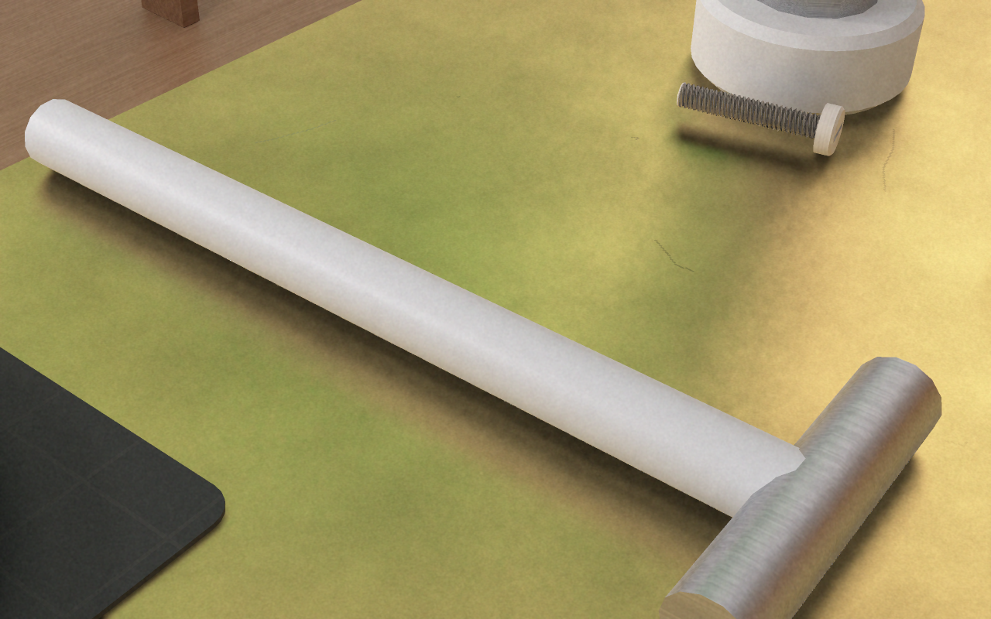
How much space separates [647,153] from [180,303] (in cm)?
18.6

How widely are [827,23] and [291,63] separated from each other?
21.5 centimetres

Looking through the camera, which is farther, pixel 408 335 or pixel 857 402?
pixel 408 335

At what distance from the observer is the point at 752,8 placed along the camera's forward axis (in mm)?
559

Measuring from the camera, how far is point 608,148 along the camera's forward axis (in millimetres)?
542

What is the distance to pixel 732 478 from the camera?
378 millimetres

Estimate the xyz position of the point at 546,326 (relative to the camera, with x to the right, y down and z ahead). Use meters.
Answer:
(0.016, 0.005, 0.458)

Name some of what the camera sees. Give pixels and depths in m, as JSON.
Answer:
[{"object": "hammer", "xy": [548, 373], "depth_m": 0.405}]

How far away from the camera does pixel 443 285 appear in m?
0.43

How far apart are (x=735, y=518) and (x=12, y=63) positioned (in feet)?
7.69

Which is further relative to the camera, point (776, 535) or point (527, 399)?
point (527, 399)

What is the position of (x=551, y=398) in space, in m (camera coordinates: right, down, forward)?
(0.016, 0.025, 0.405)

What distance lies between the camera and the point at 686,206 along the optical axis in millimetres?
513

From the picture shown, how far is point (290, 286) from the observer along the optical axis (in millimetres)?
455

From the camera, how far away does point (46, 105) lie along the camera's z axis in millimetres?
510

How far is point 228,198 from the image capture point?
18.36 inches

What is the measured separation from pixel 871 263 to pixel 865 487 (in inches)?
5.24

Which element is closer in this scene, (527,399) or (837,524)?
(837,524)
